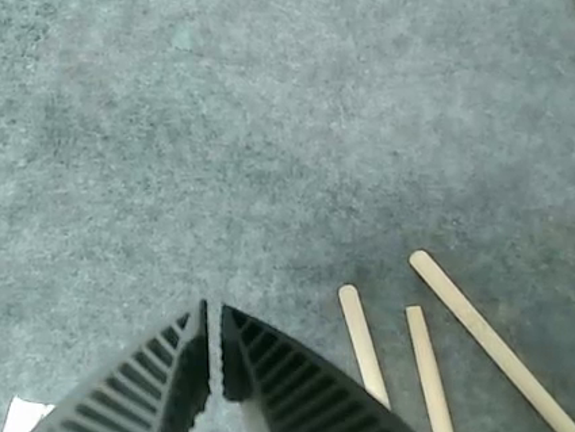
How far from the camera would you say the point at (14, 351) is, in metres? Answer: Depth: 0.190 m.
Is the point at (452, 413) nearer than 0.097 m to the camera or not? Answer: No
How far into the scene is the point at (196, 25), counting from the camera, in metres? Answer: Roughly 0.202 m from the viewpoint.
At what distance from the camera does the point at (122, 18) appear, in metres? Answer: About 0.203 m from the camera.
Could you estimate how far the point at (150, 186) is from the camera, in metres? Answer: Close to 0.196 m.
